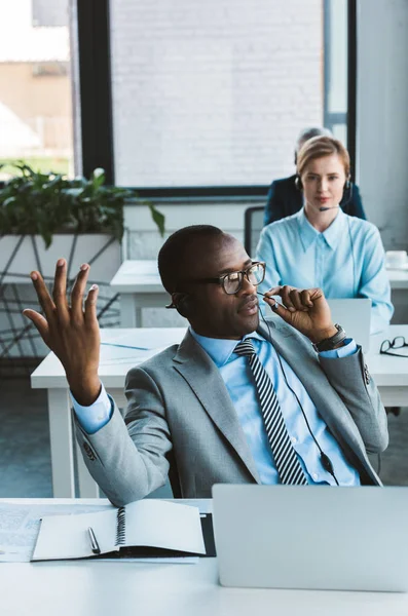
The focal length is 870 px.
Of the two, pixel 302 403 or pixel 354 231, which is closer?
pixel 302 403

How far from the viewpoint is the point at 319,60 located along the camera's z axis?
4910 mm

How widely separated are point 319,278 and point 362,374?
4.46 ft

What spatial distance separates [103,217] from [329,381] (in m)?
3.29

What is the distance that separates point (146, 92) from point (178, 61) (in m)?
0.26

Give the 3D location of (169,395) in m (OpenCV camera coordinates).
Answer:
(-0.06, 0.16, 1.57)

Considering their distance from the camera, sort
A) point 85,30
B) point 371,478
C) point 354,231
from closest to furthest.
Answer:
1. point 371,478
2. point 354,231
3. point 85,30

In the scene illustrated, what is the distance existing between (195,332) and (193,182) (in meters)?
3.52

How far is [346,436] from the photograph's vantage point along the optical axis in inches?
63.2

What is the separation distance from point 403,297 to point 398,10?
186cm

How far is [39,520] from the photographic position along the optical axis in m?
1.41

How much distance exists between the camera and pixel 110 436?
52.8 inches

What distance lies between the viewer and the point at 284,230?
3018 millimetres

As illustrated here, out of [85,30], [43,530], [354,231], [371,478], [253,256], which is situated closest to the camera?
[43,530]

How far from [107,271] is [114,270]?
0.16ft

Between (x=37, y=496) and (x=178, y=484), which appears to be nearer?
(x=178, y=484)

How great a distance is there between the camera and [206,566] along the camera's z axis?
1243 mm

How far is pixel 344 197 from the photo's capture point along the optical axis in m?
3.89

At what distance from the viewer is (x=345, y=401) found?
1663 mm

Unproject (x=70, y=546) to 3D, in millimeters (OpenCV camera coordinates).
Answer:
(-200, 358, 1298)

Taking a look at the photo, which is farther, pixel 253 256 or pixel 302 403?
pixel 253 256

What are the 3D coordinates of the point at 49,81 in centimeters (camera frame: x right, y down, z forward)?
(-90, -132, 504)

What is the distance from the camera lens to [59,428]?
234 cm
